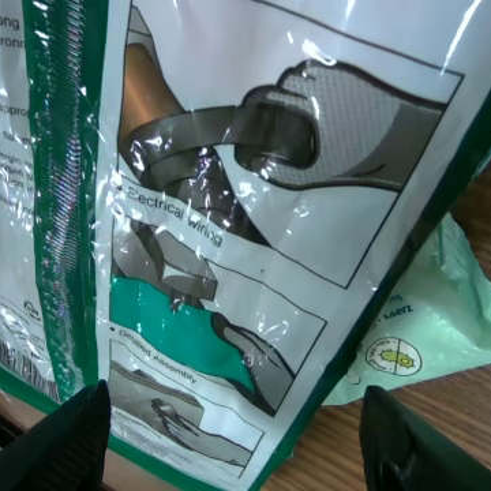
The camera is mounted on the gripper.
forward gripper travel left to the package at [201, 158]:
0.7 centimetres
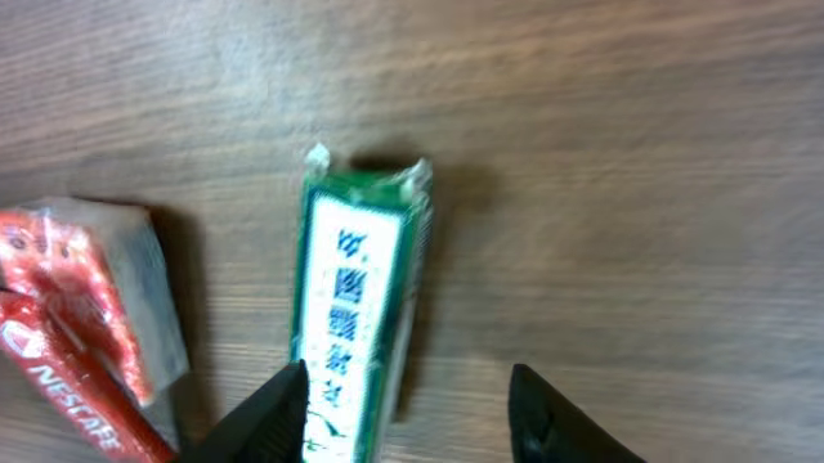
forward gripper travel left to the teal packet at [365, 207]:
1.8 centimetres
